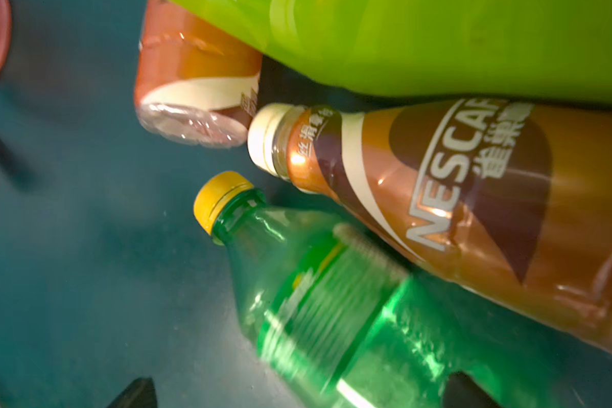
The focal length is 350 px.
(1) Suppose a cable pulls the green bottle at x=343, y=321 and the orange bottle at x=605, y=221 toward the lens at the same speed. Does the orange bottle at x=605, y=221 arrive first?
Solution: yes
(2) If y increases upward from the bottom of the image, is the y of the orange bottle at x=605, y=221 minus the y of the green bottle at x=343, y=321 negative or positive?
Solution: positive
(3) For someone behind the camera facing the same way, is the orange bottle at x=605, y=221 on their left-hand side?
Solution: no
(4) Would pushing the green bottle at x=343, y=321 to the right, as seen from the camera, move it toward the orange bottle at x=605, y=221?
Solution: yes
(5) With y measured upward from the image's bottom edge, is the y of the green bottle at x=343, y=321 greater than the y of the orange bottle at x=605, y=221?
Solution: no
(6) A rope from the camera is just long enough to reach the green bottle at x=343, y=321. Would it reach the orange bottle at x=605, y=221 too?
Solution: yes
